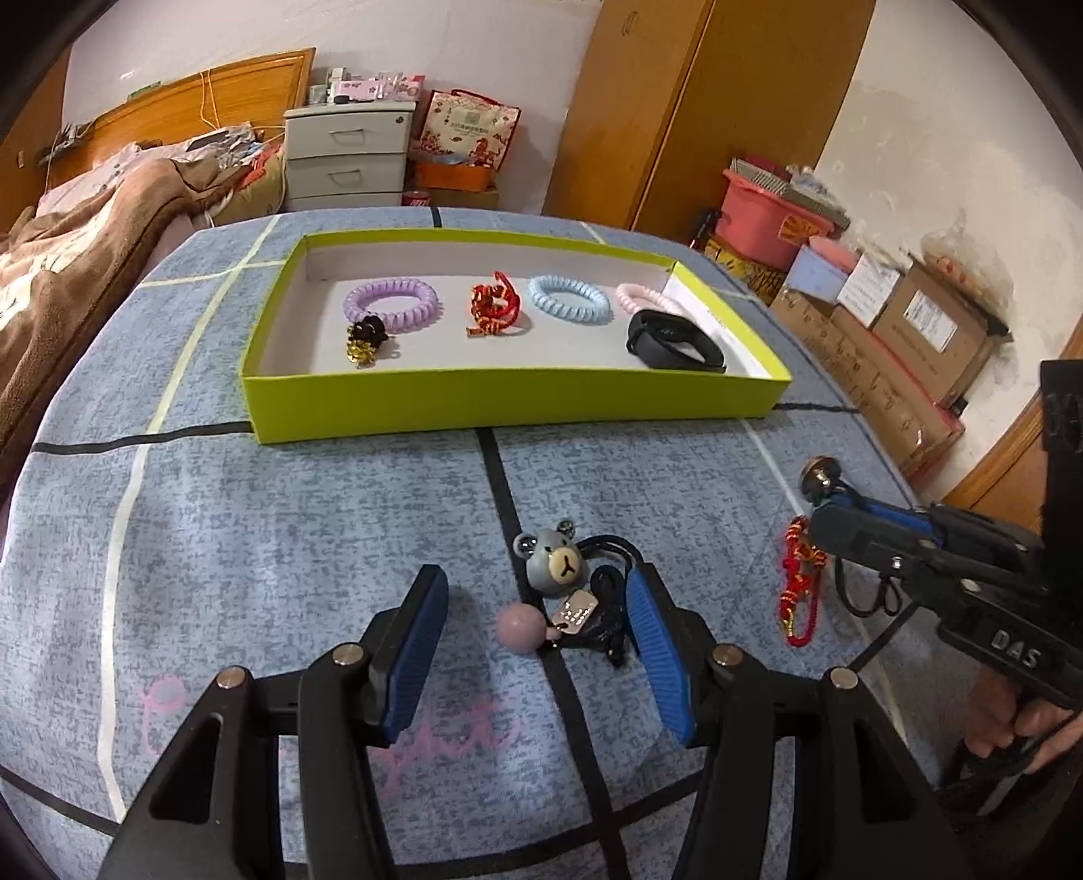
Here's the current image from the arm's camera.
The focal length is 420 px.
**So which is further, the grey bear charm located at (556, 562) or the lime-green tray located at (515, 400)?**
Probably the lime-green tray.

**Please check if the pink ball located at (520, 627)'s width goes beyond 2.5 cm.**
no

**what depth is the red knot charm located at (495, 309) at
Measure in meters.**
Somewhere near 0.219 m.

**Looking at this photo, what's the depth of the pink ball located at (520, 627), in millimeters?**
About 113 mm.

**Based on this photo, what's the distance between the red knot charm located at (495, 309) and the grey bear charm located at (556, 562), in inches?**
Close to 5.9 in.

